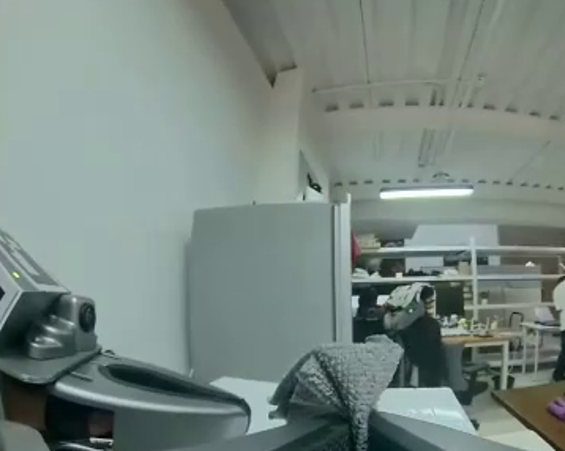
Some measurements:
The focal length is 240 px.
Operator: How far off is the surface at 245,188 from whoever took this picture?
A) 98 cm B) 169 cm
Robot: B
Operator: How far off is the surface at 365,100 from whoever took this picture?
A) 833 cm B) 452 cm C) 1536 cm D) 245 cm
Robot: D
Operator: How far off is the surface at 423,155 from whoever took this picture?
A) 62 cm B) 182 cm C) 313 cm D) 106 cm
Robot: C
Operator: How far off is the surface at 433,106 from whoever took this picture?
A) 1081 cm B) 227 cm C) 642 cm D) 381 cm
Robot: B
